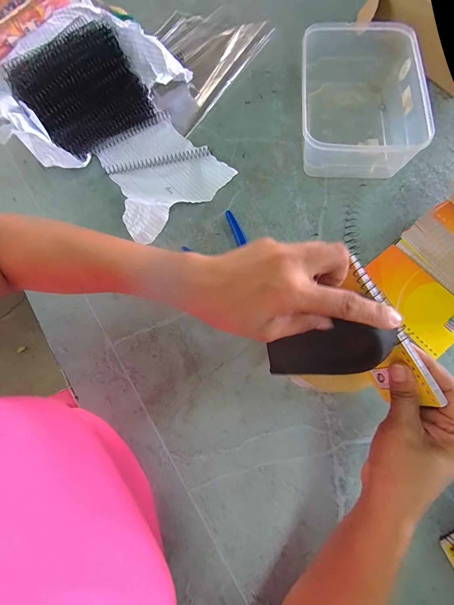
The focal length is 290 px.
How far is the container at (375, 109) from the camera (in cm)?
42.9
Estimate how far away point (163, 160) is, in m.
0.443
